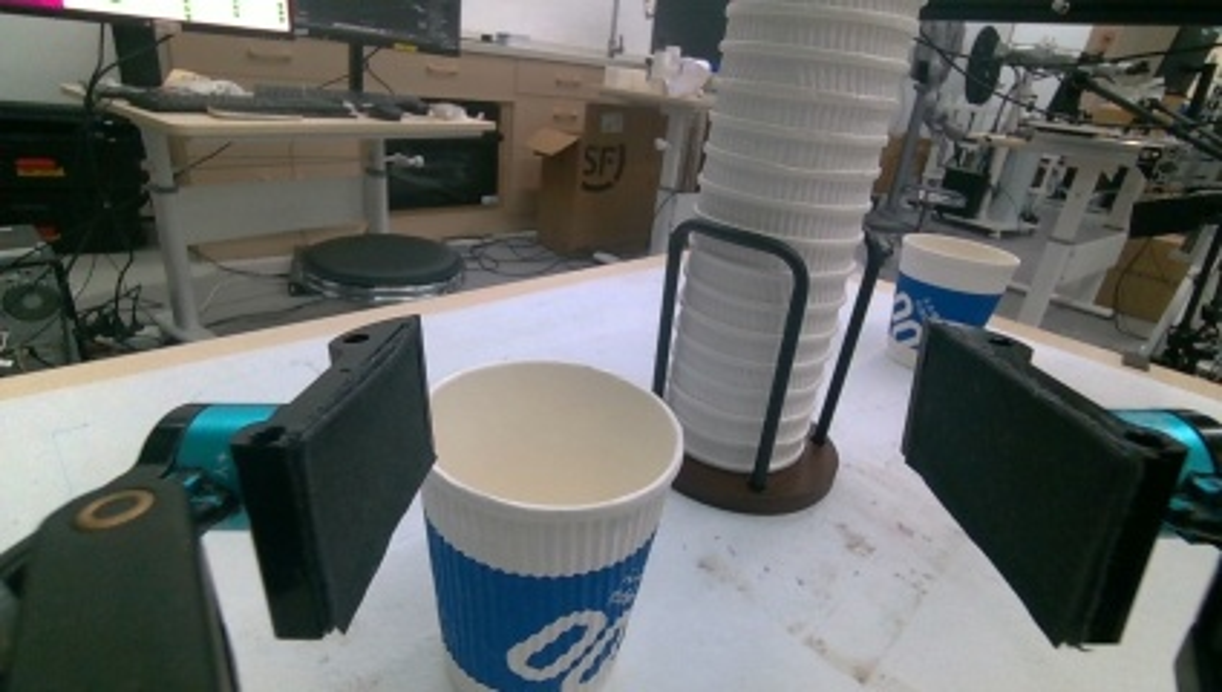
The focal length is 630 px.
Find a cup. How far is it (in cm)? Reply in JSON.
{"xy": [546, 488], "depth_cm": 21.6}
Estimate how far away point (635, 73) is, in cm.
244.4
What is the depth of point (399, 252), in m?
1.29
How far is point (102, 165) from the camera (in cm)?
193.0
